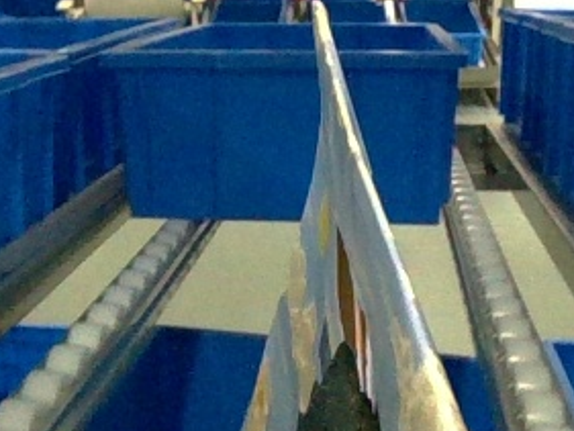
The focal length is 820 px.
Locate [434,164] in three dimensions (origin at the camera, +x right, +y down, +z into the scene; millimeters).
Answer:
(143, -50, 798)

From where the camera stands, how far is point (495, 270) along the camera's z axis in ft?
2.271

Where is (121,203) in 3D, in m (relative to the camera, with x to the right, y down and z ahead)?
(-0.166, -0.013, 0.831)

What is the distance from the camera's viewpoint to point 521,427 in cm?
46.4

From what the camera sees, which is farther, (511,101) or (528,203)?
(511,101)

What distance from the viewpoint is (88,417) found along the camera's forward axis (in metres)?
0.510

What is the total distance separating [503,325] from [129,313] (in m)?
0.282

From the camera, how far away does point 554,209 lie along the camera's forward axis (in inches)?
30.15

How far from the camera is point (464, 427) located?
3.10 inches

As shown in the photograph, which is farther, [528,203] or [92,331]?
[528,203]

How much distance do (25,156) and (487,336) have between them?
39.9 cm

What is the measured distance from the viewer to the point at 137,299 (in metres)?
0.676

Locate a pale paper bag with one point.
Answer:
(342, 164)

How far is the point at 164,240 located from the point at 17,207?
0.174 m

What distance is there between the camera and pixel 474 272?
70.7cm

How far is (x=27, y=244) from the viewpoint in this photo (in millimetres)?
678

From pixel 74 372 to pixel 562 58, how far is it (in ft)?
1.741
